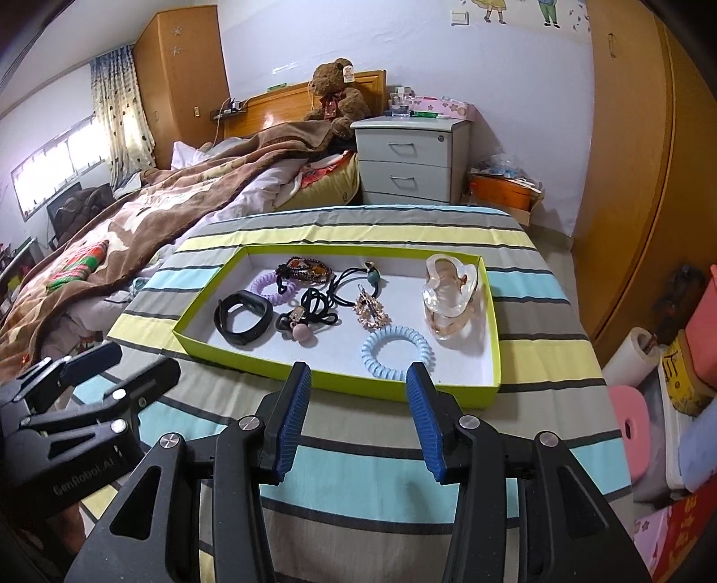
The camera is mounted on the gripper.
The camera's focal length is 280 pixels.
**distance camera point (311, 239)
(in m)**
approximately 0.378 meters

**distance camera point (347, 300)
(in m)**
approximately 0.272 meters

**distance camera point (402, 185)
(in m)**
approximately 1.020 meters

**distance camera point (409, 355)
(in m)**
approximately 0.216 meters

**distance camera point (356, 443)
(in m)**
approximately 0.169 meters

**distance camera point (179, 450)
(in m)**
approximately 0.060 meters

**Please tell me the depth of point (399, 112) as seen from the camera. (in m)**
approximately 0.992 meters

